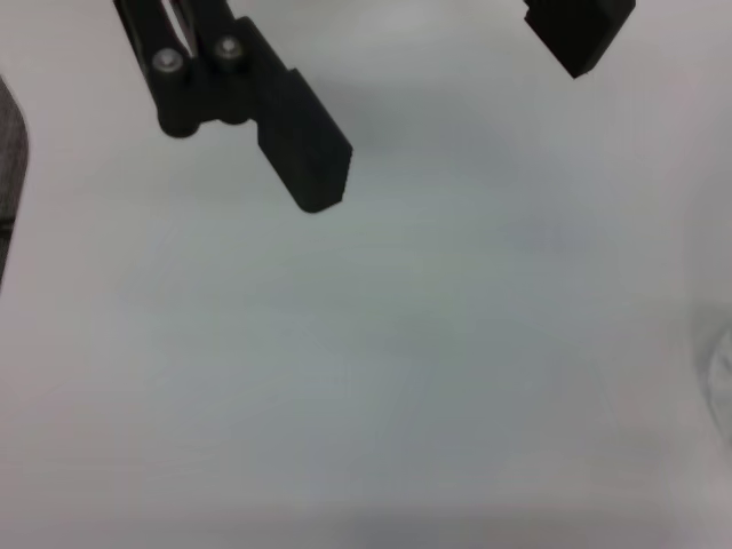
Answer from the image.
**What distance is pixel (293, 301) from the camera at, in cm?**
22.5cm

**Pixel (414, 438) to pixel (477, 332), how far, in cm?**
4.1cm

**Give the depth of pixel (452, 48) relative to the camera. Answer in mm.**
277mm

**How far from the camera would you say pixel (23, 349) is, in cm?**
21.1cm

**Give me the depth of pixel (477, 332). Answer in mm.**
227mm

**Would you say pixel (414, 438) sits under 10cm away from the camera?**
No

